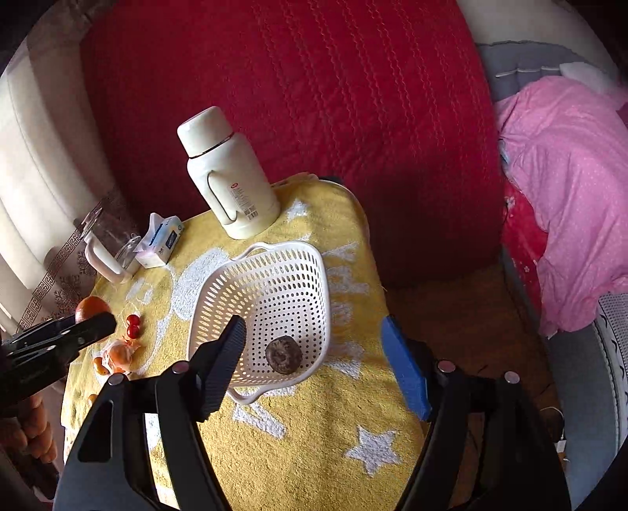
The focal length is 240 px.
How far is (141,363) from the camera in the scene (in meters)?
0.32

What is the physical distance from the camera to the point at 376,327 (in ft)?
0.87

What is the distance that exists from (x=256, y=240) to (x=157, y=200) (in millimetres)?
886

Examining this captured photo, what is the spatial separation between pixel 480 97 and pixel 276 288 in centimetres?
99.8

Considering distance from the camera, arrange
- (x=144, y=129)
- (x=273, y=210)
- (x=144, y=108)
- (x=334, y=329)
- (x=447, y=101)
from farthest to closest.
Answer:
(x=144, y=129)
(x=144, y=108)
(x=447, y=101)
(x=273, y=210)
(x=334, y=329)

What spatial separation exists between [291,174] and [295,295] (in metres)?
0.67

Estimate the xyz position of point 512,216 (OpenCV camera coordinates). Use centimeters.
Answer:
(87.3, -17.8, 76.5)

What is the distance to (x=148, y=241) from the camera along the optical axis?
0.49m

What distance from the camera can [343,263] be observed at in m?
0.34

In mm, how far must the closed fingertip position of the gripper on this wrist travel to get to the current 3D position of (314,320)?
160

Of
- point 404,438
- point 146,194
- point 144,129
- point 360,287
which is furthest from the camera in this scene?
point 146,194

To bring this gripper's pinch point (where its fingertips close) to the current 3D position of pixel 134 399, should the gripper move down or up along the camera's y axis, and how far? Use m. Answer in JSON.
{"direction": "down", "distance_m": 0.017}

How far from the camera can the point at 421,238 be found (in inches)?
36.91

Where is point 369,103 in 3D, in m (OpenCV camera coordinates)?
(0.206, -0.538, 0.706)

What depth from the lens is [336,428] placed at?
199mm

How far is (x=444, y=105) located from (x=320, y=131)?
484 millimetres

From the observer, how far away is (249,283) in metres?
0.32

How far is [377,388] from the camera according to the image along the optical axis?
0.22 metres

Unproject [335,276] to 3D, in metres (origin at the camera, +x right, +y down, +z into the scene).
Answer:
(0.034, 0.026, 0.331)

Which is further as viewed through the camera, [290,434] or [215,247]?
[215,247]

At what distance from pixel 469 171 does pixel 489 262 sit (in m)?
0.49

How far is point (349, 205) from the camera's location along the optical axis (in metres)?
0.44

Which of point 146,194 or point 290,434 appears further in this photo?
point 146,194

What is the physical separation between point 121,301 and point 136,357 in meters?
0.21

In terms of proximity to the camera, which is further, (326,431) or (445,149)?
(445,149)

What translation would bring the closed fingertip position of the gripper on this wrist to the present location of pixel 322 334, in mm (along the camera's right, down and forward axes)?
(12, 51, 136)

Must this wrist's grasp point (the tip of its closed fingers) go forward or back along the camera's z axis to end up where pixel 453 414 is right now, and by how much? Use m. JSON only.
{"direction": "back", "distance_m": 0.078}
